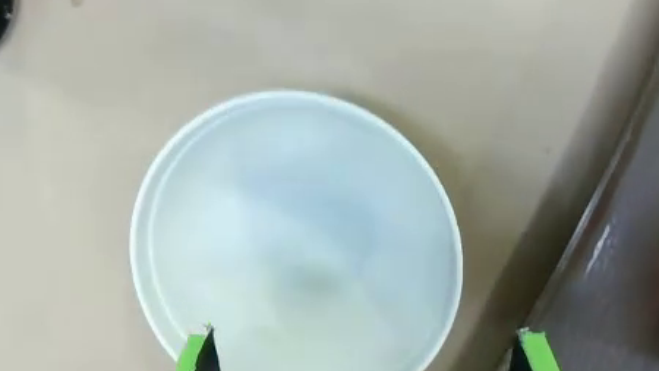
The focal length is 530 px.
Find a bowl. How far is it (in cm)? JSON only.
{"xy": [296, 251], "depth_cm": 21.8}
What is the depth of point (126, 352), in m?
0.237
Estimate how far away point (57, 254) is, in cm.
23.2
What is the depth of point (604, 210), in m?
0.197
